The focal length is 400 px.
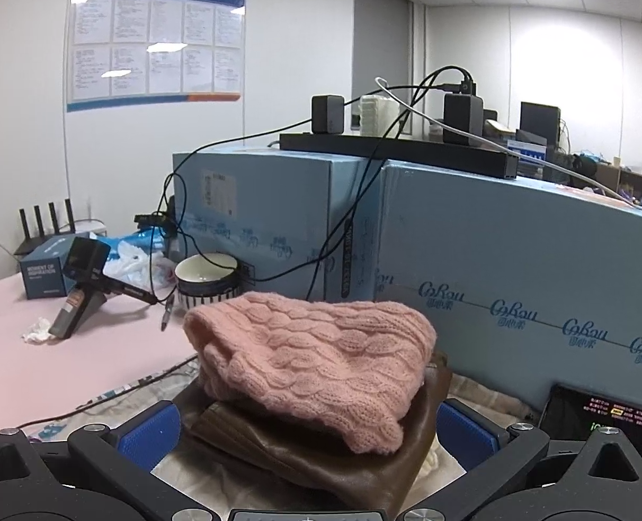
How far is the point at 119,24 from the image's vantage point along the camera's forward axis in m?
1.68

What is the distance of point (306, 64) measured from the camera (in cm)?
272.5

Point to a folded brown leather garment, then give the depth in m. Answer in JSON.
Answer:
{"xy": [350, 464], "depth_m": 0.276}

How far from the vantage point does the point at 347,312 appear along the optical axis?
0.37m

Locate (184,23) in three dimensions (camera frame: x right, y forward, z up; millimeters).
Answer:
(-790, 1956, 1439)

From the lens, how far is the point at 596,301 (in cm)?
35.1

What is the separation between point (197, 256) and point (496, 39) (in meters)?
3.90

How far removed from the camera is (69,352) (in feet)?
1.76

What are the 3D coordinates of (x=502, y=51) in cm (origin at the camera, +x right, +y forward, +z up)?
(177.0, 323.2, 212.3)

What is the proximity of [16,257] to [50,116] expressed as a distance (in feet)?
2.38

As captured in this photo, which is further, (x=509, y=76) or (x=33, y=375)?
(x=509, y=76)

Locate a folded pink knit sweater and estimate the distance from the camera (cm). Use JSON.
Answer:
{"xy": [313, 356], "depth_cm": 33.0}

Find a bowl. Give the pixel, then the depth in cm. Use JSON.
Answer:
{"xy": [205, 279], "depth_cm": 64.8}

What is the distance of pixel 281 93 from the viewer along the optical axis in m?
2.63

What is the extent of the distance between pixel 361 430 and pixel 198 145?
2299 millimetres

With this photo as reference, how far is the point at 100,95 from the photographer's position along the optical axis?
1740 mm

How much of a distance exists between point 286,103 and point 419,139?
2421mm

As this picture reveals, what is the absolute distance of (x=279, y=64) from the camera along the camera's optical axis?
2.56 m

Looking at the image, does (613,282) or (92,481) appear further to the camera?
(613,282)

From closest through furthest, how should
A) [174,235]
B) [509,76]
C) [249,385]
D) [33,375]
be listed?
[249,385], [33,375], [174,235], [509,76]
